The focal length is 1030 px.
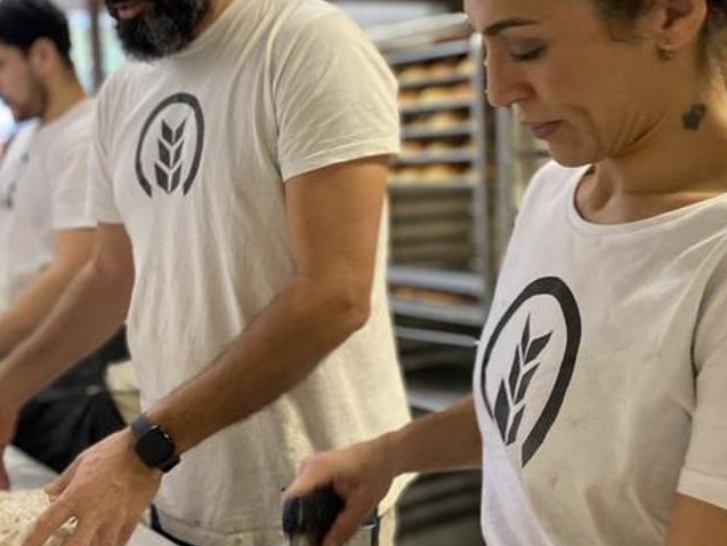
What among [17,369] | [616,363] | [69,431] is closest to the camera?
[616,363]

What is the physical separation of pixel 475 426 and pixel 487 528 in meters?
0.14

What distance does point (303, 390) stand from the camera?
125 centimetres

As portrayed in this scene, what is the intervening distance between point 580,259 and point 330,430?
53 cm

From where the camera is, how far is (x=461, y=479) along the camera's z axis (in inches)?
147

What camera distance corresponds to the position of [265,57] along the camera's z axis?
1.23 metres

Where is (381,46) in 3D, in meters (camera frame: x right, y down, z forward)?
(0.06, -0.75, 3.41)

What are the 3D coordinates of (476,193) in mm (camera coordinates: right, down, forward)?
(327, -233, 3075)

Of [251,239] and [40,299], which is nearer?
[251,239]

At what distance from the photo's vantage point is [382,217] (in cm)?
125

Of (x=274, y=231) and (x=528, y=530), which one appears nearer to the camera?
(x=528, y=530)

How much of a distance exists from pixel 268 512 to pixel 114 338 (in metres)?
0.54

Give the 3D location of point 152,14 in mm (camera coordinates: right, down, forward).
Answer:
(-268, -329, 1283)

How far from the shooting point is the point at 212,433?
1.11 meters

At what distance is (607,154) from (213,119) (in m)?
0.59

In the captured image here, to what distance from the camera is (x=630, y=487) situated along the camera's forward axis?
75 cm

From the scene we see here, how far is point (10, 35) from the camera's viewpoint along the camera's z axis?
2.06 meters

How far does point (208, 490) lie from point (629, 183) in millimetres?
677

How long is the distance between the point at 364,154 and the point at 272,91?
0.14 meters

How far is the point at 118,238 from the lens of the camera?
148 cm

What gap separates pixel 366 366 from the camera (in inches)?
51.5

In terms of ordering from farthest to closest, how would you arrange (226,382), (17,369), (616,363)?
(17,369), (226,382), (616,363)
